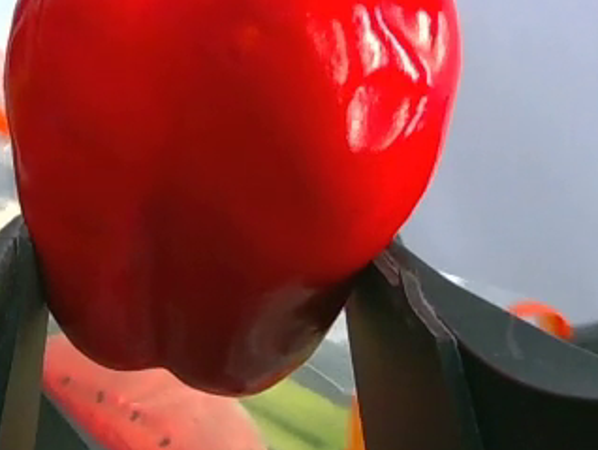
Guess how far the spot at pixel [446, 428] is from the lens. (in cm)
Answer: Around 9.5 centimeters.
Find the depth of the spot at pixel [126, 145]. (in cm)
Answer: The camera is 10.2 centimeters from the spot at pixel [126, 145].
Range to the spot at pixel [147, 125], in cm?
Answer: It's 10.0 centimeters away.
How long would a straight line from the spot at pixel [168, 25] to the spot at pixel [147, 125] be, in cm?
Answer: Approximately 1.4 centimeters.
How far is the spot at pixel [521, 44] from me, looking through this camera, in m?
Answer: 0.758 meters.
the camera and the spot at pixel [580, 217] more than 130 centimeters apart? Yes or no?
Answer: no
